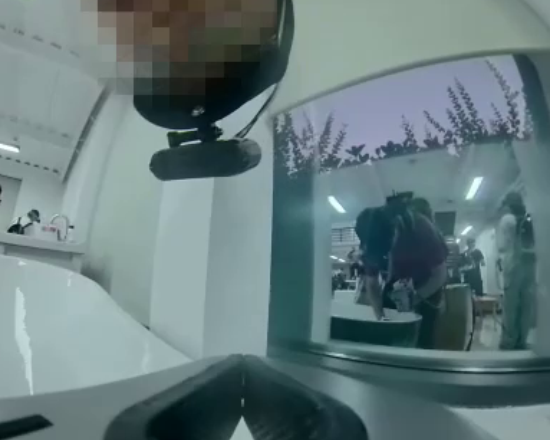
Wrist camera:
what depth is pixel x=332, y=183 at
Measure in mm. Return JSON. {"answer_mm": 710}
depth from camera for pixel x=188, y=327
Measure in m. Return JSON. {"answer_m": 0.338}
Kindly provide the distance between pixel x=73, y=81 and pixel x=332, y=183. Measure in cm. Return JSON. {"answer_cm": 331.1}
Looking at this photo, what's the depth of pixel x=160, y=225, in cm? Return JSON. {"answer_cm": 46.9}
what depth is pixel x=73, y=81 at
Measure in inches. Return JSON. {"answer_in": 71.9}
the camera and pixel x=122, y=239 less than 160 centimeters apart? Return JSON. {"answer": true}
